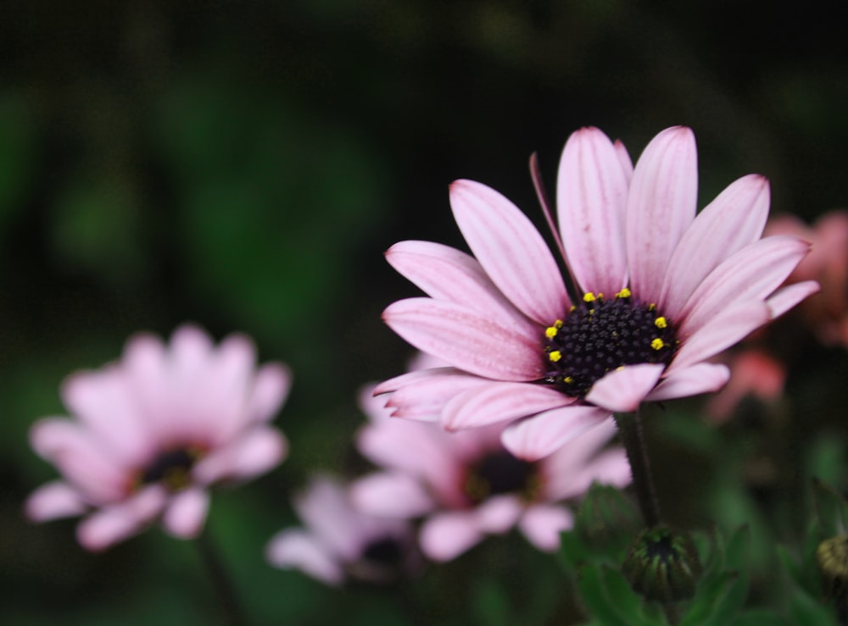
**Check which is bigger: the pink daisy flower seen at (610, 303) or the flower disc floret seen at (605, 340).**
the pink daisy flower

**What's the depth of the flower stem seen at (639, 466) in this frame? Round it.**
about 18 cm

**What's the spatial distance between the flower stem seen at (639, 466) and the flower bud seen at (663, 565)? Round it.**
about 1 cm

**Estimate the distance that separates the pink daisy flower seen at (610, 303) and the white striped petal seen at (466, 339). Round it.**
about 2 cm

